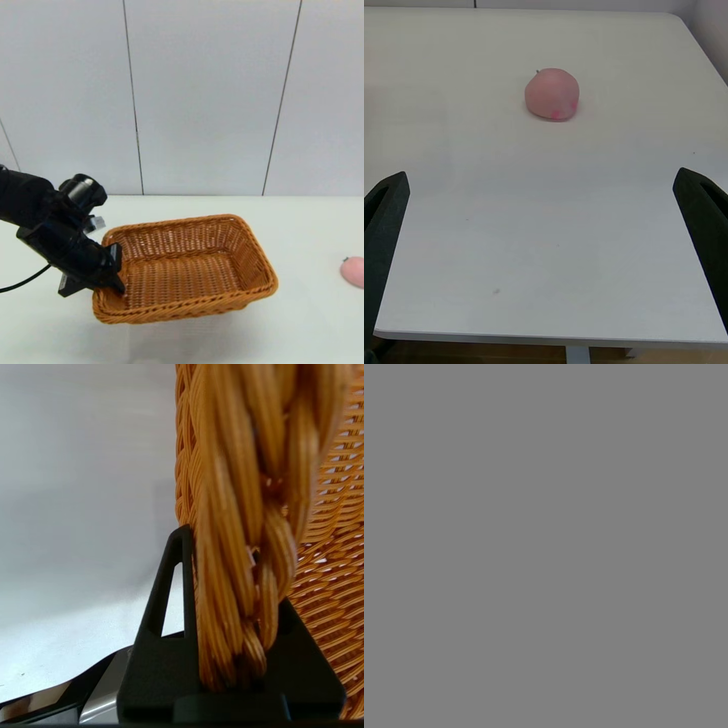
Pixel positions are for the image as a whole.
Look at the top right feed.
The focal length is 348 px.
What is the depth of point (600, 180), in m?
0.346
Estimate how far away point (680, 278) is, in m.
0.272
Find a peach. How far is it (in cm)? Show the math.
Location: (553, 94)
Edges: (524, 90), (578, 98)
Span in pixels = sqrt((578 - 524)**2 + (98 - 90)**2) = 55 px
Physical span ~ 6.4 cm
Distance from the camera = focal length * physical span / span in pixels = 348 * 6.4 / 55 = 40.5 cm
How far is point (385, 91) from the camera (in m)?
0.456
